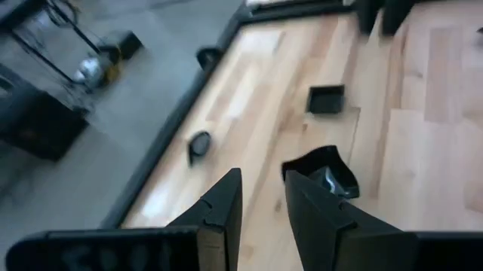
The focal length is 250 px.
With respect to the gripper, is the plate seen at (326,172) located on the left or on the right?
right

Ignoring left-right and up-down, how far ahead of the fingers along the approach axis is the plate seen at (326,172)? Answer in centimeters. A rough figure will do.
21

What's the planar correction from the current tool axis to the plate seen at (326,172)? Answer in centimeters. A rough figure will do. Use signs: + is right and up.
(10, -11)

